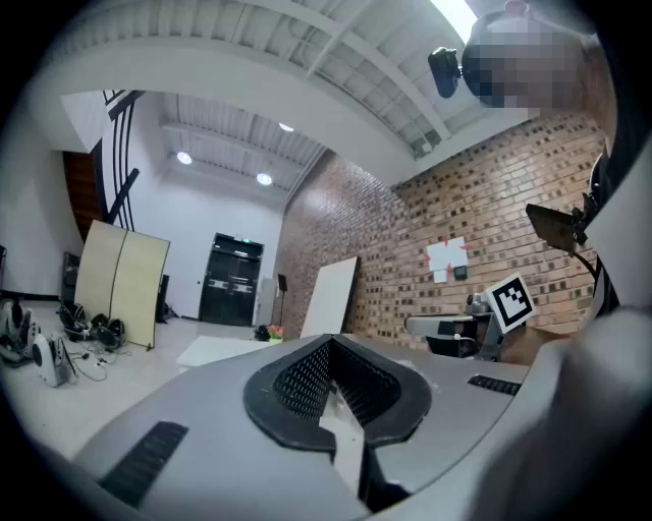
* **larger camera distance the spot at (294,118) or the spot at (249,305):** the spot at (249,305)
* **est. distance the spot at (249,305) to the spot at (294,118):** 19.5 ft
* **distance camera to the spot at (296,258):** 12.6 ft
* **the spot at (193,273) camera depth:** 14.3 ft
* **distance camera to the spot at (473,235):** 2.9 ft
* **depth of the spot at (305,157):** 16.2 ft
